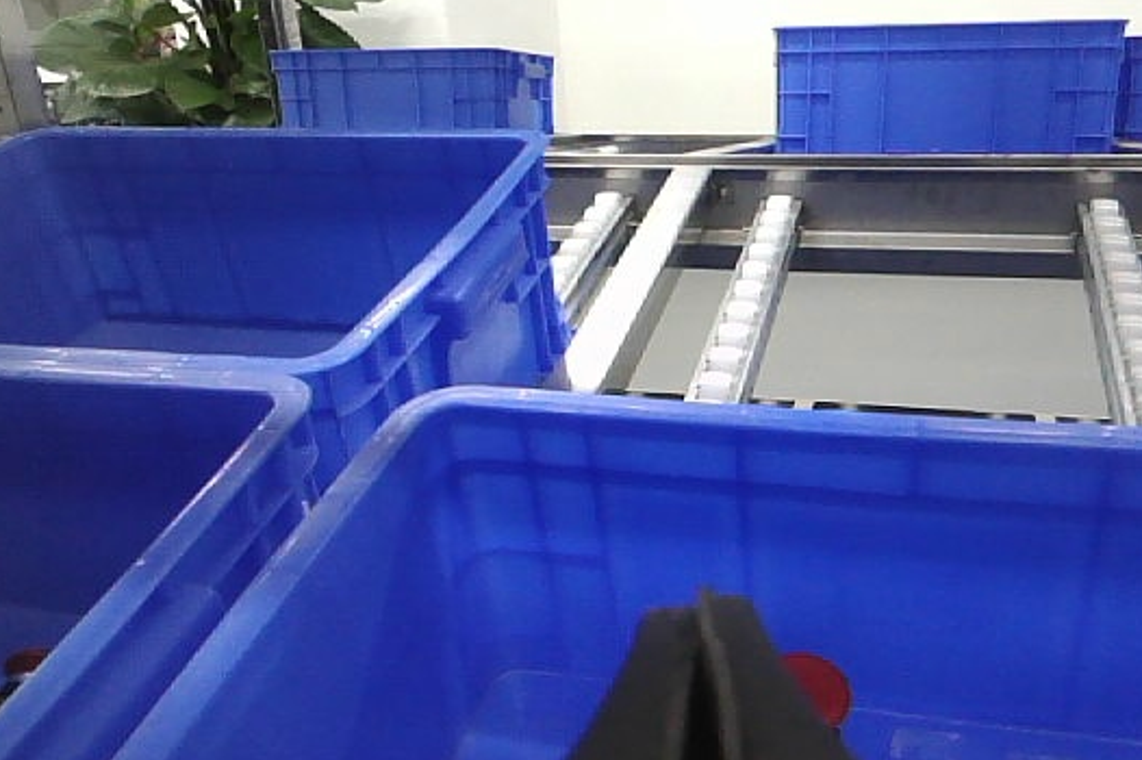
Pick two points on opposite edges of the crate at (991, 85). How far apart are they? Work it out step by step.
Actual size ≈ 37.2 cm
Edge pixels: (780, 85), (1117, 85)
Size in the image = 1117 − 780 = 337 px
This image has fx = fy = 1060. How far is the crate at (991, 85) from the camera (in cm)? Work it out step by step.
Distance = focal length × actual size / size in the image = 1060 × 37.2 / 337 = 117.0 cm
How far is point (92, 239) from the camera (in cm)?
82.3
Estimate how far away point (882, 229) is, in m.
0.995
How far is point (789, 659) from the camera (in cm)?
41.4
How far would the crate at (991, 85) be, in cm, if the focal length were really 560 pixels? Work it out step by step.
Distance = focal length × actual size / size in the image = 560 × 37.2 / 337 = 61.8 cm
